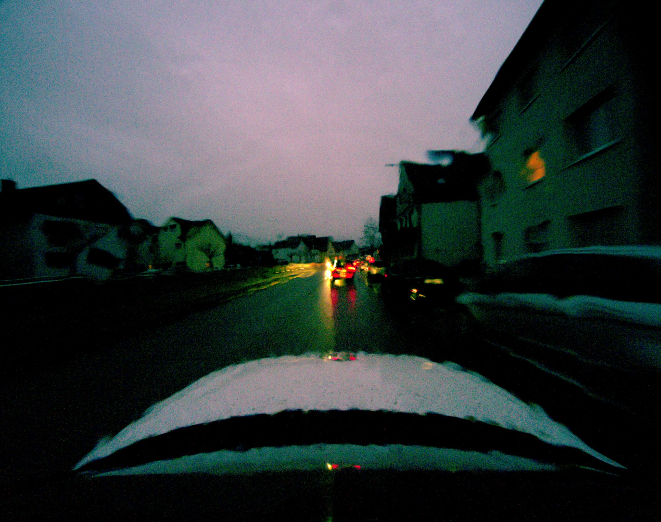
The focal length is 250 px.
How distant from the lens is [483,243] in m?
12.9

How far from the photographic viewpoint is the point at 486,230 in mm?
12570

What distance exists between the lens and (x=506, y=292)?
3.35 m

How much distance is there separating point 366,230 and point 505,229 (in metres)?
14.6

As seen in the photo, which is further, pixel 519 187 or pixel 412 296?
pixel 519 187

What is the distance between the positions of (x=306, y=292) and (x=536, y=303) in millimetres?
9882

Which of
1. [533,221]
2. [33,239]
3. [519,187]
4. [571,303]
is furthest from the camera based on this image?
[33,239]

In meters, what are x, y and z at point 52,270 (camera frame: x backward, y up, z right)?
(-21.76, -0.94, -24.88)

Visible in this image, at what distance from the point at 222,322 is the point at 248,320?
711 mm

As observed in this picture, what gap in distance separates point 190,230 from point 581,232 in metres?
43.2

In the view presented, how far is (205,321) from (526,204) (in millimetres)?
11237

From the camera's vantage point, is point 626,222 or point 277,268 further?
point 277,268

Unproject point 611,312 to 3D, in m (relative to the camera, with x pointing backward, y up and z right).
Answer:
(-2.05, -0.43, 2.29)

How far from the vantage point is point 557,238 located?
7.52m

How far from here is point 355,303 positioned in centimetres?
879

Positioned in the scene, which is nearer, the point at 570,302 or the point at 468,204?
the point at 570,302

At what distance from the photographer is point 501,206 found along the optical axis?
35.5 ft

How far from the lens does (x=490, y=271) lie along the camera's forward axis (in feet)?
12.3

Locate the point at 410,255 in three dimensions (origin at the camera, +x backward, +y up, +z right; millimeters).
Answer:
(-21352, 363, 6499)

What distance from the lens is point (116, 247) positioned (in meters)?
27.3

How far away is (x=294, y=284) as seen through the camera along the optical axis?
53.2 ft

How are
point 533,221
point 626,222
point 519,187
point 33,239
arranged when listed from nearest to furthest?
point 626,222, point 533,221, point 519,187, point 33,239

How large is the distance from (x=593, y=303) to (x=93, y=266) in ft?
115
